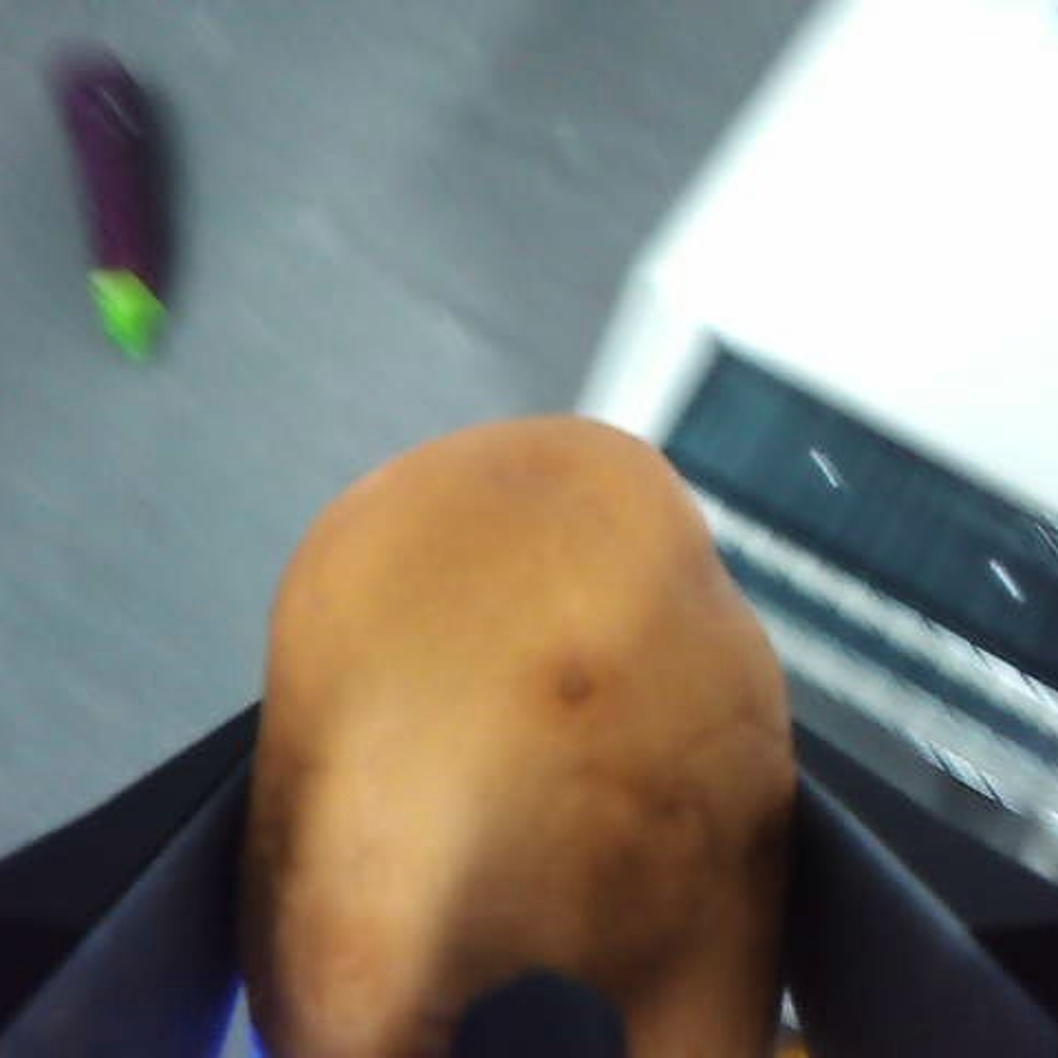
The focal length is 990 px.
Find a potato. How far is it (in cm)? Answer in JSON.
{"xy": [521, 739], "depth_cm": 8.1}
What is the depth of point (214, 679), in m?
0.446
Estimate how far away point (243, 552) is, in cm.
46.5
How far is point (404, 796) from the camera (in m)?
0.080
